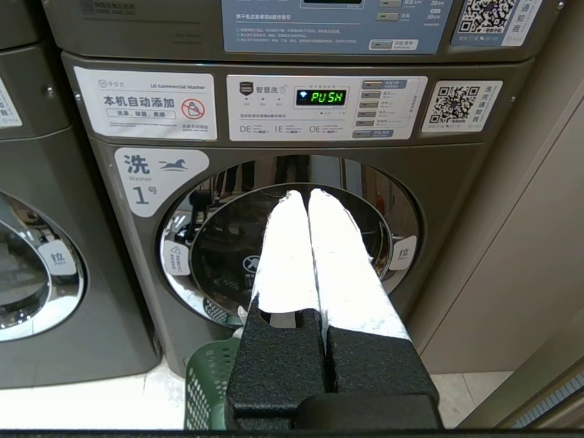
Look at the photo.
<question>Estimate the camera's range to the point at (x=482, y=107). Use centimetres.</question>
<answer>61.7 cm</answer>
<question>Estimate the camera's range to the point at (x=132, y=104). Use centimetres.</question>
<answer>55.4 cm</answer>
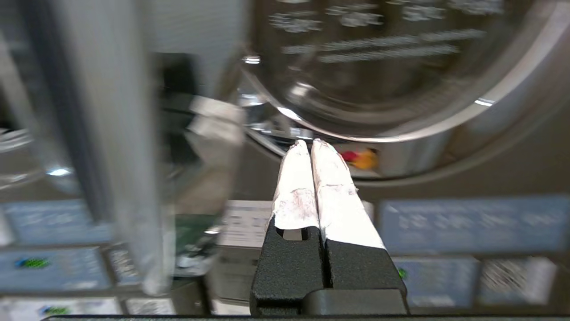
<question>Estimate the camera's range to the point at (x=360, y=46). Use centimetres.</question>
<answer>38.6 cm</answer>
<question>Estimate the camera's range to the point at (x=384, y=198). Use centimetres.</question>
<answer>45.0 cm</answer>
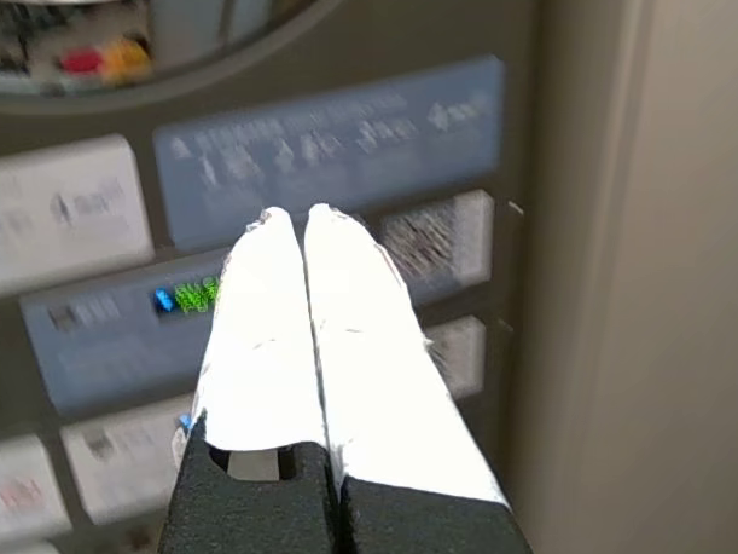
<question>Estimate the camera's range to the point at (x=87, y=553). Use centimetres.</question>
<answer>70.7 cm</answer>
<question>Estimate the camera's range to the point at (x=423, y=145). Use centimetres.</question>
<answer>64.0 cm</answer>
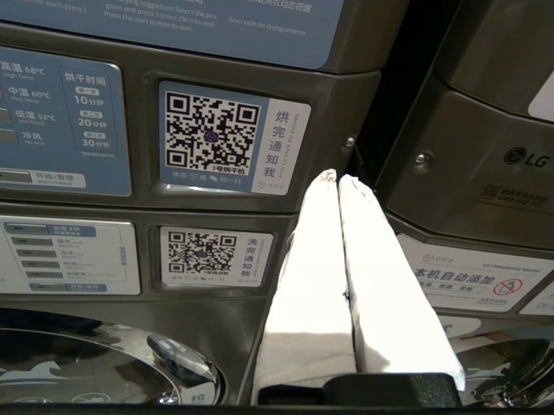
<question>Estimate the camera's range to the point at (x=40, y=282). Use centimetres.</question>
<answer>36.0 cm</answer>
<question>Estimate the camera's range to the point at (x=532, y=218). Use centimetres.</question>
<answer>34.0 cm</answer>
